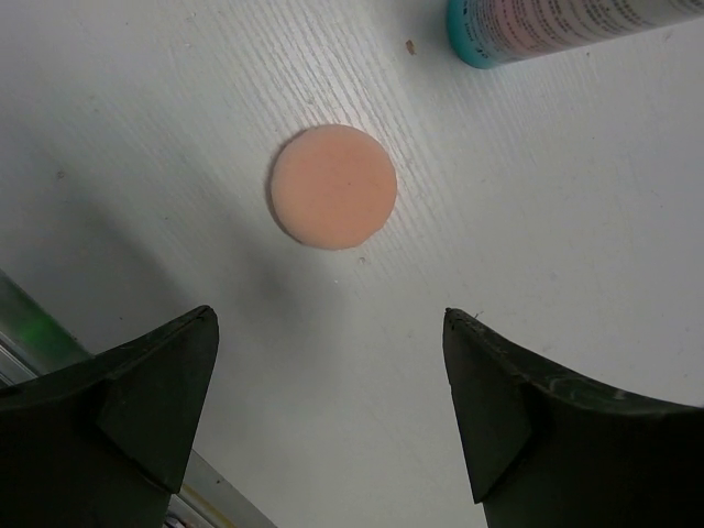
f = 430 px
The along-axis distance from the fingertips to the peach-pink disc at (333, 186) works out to 3.0 in.
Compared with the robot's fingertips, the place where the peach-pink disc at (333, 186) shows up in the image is higher.
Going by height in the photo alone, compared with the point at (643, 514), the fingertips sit higher.
